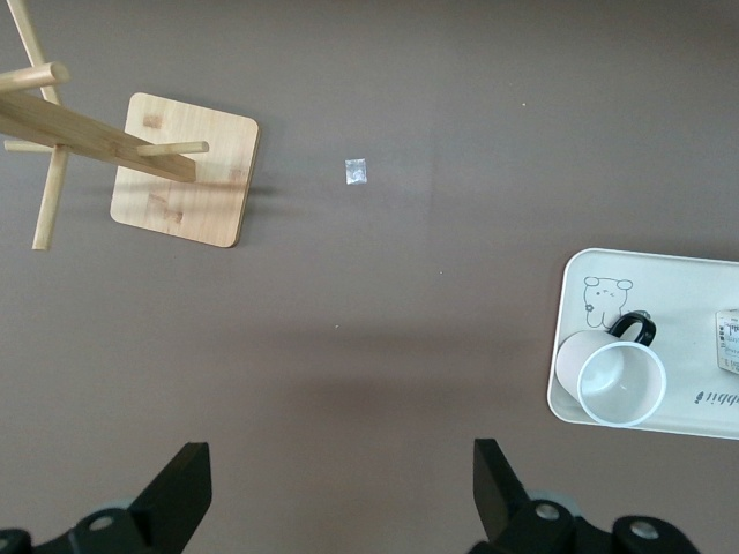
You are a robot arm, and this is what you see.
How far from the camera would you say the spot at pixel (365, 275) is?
It's about 55.6 centimeters away.
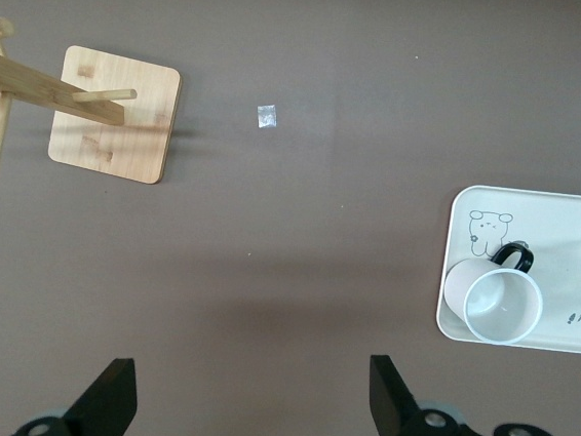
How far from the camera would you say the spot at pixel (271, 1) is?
It's about 52.8 centimeters away.
